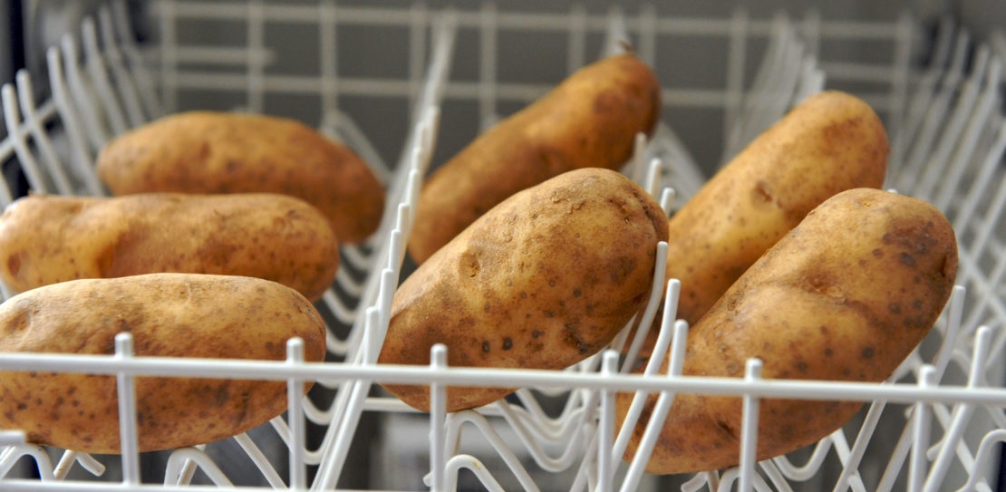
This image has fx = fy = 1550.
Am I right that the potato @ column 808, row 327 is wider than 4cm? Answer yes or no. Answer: yes
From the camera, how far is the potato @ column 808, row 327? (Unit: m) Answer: approx. 0.473m
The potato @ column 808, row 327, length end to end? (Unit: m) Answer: approx. 0.120m
